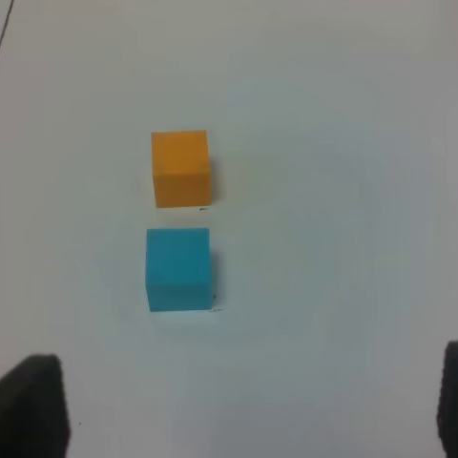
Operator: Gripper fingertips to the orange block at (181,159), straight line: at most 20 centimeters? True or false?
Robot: False.
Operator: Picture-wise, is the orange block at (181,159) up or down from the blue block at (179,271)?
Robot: Up.
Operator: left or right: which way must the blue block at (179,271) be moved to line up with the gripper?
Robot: Right.
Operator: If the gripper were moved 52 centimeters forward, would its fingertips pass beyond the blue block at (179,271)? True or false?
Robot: True.
